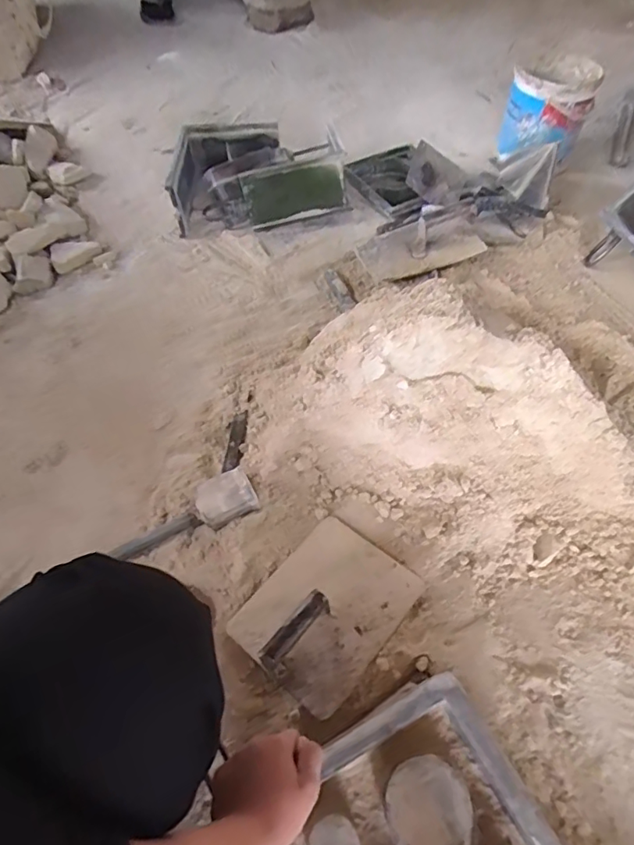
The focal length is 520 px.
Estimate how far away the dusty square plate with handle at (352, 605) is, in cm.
64.4
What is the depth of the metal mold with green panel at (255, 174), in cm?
112.2
